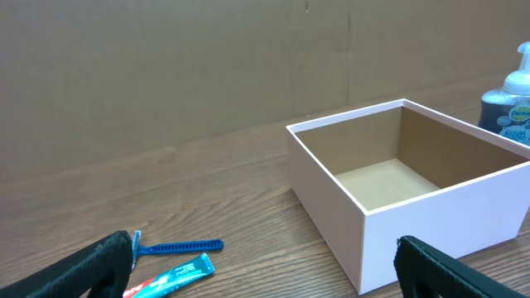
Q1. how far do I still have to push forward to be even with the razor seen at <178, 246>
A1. 6.7 in

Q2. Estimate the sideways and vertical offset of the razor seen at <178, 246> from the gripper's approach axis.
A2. Left 4.2 in, down 7.0 in

